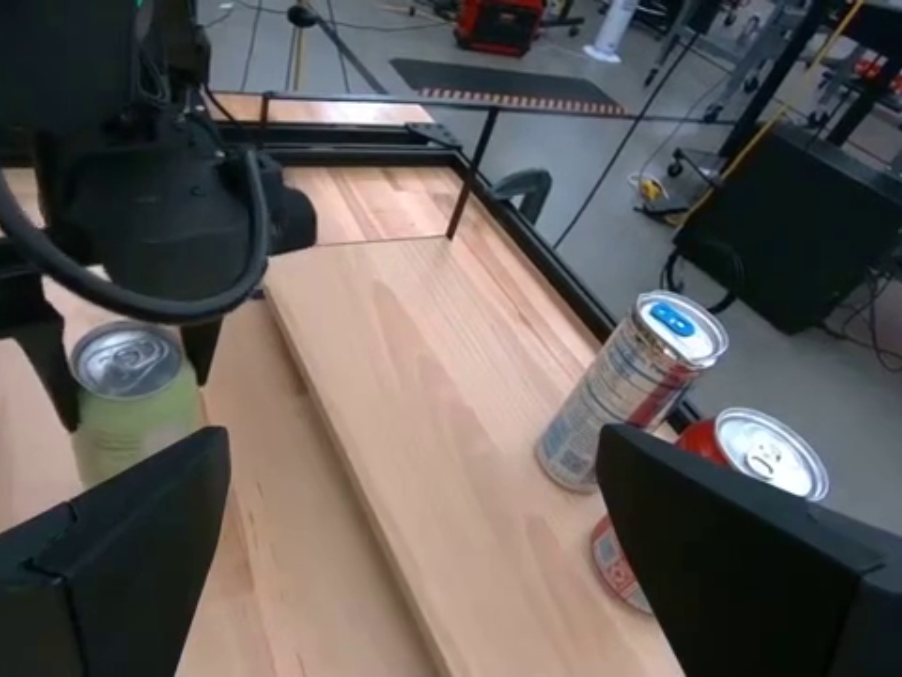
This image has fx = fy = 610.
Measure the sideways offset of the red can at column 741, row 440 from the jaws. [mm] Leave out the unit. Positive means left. -171
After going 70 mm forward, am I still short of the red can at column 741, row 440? yes
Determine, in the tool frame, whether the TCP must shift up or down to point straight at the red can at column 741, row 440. down
